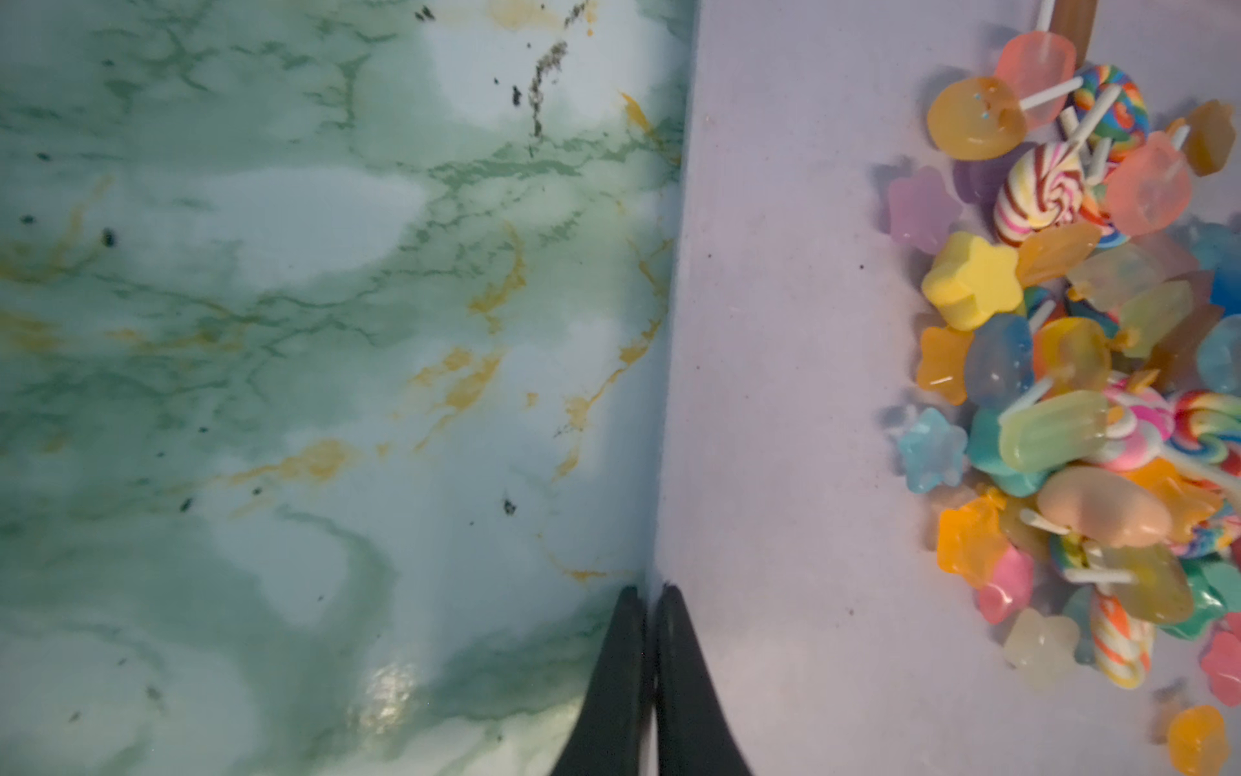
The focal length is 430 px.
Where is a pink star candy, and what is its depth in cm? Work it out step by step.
Pixel: (924, 211)
Endpoints: (909, 244), (935, 169)
Span in pixels = √((935 − 909)² + (244 − 169)²) = 79 px
Physical span ≈ 2.1 cm
Distance from the camera = focal length × physical span ÷ span in pixels = 430 × 2.1 ÷ 79 = 11.4 cm
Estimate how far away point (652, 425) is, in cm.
10.4
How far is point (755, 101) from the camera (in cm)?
10.7
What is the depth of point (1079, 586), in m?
0.126
